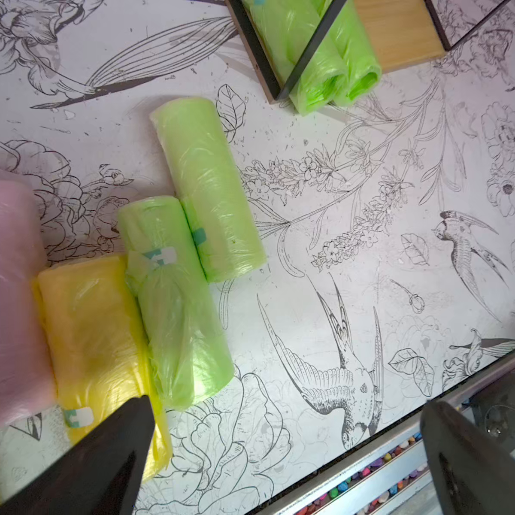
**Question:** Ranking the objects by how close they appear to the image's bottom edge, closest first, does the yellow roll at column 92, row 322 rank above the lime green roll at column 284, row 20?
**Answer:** Yes

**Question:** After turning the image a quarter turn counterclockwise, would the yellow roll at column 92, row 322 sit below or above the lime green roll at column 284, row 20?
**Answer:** Below

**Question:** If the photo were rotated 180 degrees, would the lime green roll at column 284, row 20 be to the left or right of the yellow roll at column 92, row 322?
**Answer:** Left

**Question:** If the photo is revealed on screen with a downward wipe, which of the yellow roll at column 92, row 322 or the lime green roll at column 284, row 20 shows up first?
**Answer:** The lime green roll

